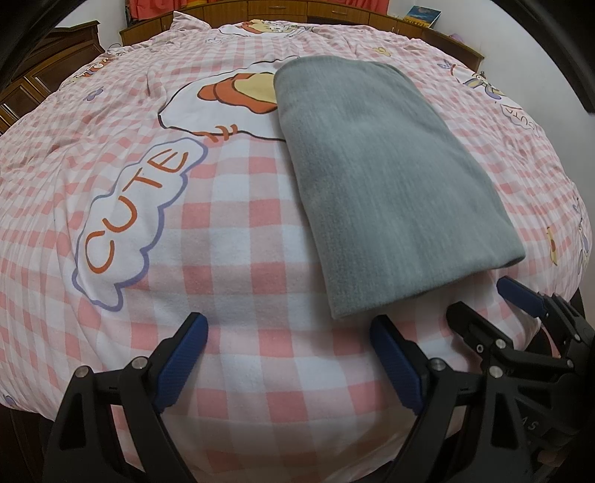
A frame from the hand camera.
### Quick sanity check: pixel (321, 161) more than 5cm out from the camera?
yes

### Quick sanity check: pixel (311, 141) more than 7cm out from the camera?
yes

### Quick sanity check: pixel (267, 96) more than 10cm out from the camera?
yes

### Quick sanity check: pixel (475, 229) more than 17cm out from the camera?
no

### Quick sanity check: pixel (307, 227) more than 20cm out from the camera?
no

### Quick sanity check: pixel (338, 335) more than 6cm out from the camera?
yes

